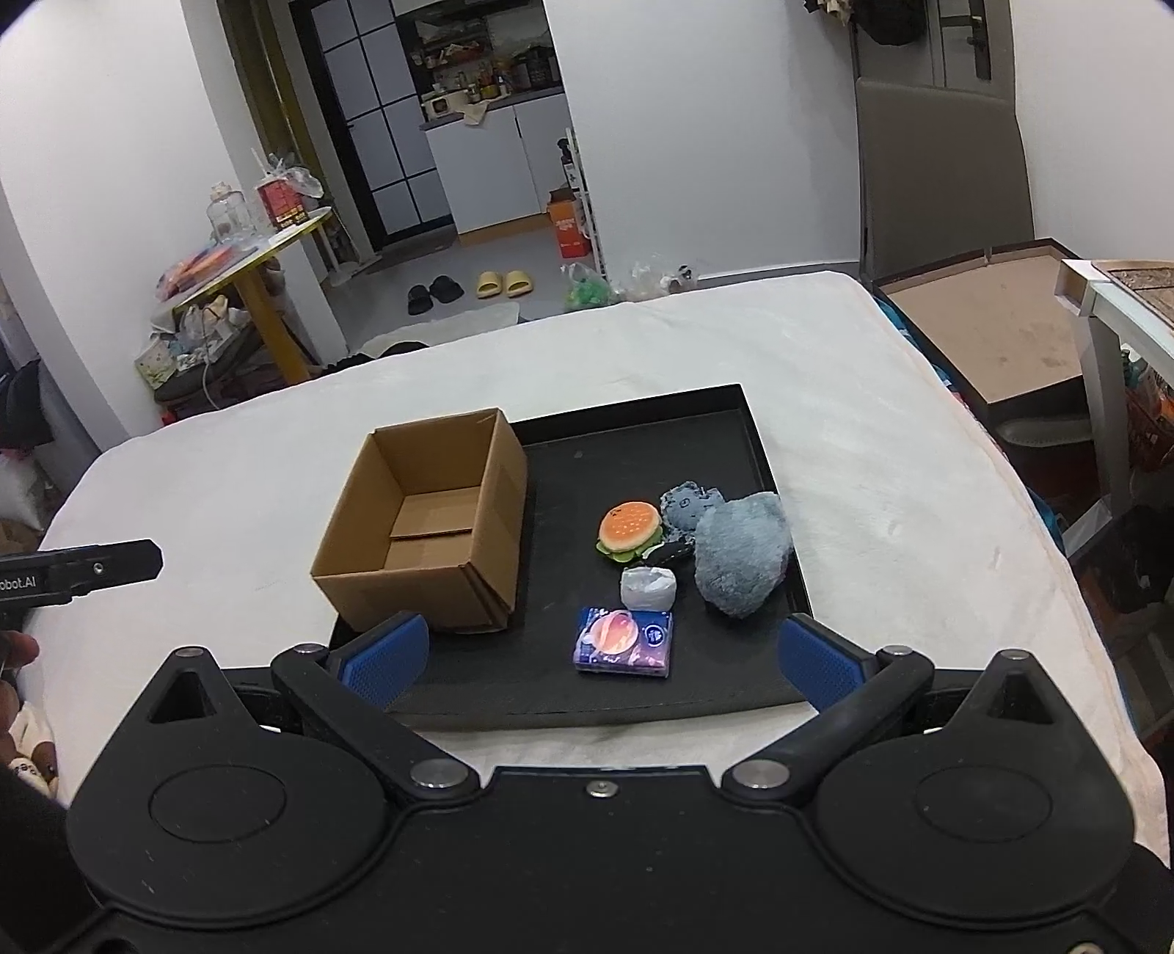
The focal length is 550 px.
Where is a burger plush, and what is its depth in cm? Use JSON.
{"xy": [629, 531], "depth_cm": 45.4}
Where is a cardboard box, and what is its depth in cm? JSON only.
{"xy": [425, 525], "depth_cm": 54.0}
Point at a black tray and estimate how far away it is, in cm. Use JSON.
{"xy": [596, 459], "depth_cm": 57.0}
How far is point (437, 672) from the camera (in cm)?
42.2
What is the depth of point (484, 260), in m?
2.414
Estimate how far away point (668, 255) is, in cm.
163.1
